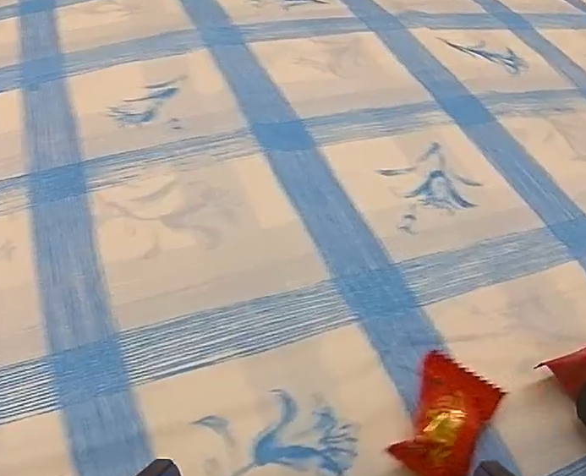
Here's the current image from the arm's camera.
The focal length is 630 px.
(1) Need the closer of pixel (256,473) and pixel (292,356) to the camera.
Solution: pixel (256,473)
(2) distance from camera to pixel (35,417)? [centimetres]
Solution: Pixel (35,417) sits about 21 cm away.
(3) From the camera, how far is pixel (112,127)? [centimetres]
Solution: Roughly 33 cm.
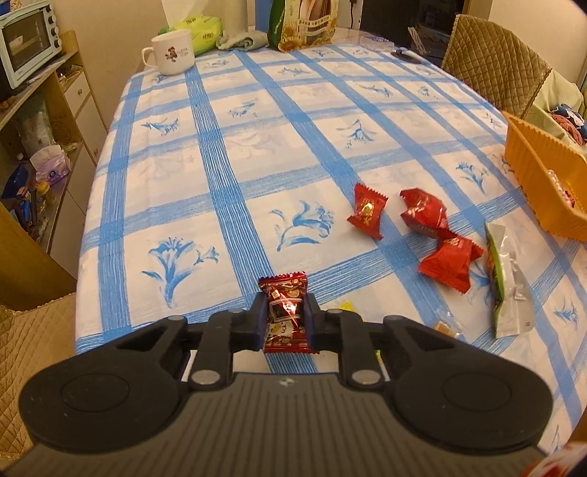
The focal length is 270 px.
(4) Need the closer of pixel (371,106) and pixel (306,225) to the camera.
Solution: pixel (306,225)
(5) distance from camera to pixel (228,328)? [centimetres]
Solution: Pixel (228,328) sits about 9 cm away.
(6) From the camera, how far is pixel (374,140)? [centimetres]
Solution: Roughly 32 cm.
